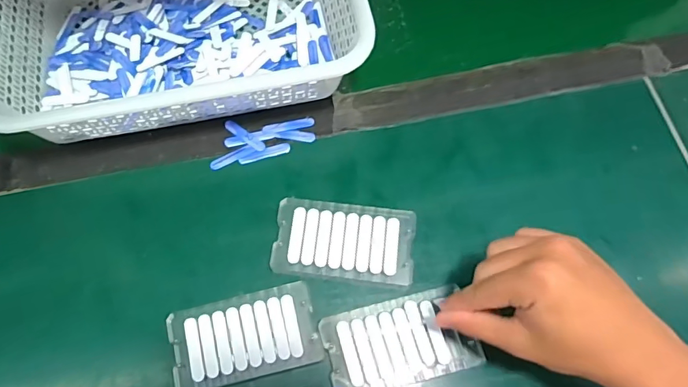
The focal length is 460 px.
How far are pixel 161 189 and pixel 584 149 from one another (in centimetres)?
40.7

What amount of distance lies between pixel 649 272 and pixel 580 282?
0.176 m

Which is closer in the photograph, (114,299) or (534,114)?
(114,299)

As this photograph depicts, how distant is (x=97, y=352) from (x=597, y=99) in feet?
1.727

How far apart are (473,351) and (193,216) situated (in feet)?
0.890

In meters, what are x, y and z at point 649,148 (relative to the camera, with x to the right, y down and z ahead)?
(0.285, -0.041, 0.466)

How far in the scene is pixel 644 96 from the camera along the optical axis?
488 mm

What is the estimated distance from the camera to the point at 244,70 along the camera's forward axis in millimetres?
471

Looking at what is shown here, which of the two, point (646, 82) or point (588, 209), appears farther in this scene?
point (646, 82)

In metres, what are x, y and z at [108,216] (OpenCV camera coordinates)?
(-0.223, 0.022, 0.415)

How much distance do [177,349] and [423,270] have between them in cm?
22.0

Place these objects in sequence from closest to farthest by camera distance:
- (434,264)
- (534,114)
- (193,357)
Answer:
(193,357), (434,264), (534,114)

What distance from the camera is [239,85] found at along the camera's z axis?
45.2 centimetres

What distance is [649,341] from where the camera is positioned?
29.0 centimetres

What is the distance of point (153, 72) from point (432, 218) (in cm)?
30.9

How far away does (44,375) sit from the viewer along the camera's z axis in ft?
1.162

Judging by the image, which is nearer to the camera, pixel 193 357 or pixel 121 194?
pixel 193 357

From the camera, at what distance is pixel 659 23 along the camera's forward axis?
597 mm

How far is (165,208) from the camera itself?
0.422m

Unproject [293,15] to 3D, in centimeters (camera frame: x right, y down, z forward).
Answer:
(-5.8, -19.6, 51.8)

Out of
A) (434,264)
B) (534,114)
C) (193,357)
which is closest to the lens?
(193,357)

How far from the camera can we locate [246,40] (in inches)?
19.47

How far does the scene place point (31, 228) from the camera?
1.338ft
